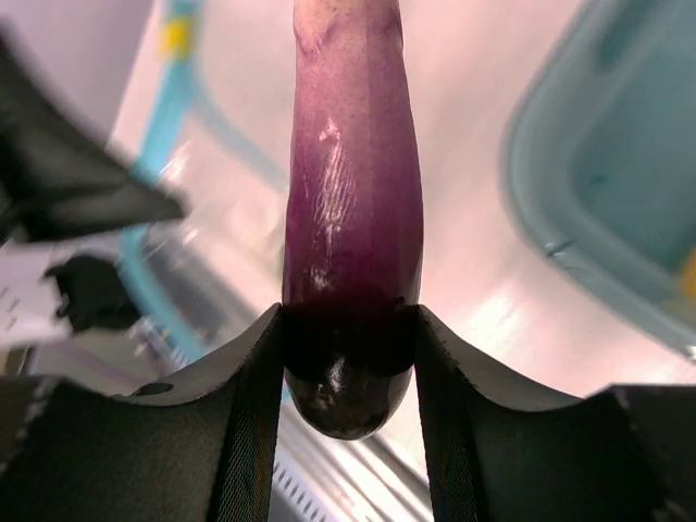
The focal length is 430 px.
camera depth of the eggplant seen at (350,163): 119 mm.
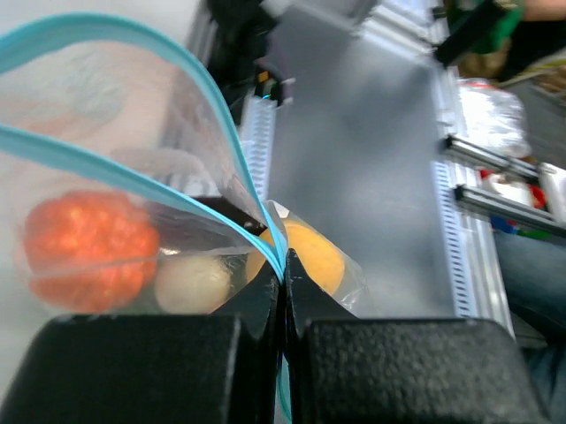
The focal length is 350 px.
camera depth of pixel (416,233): 571 mm.
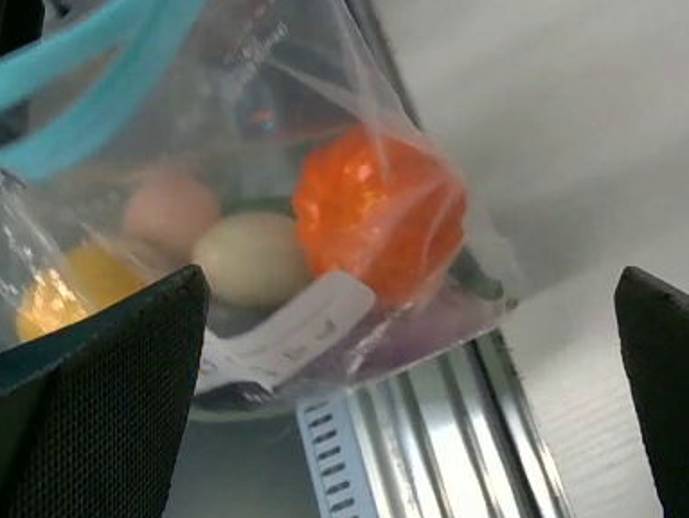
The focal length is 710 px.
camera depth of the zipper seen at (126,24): 213 mm.
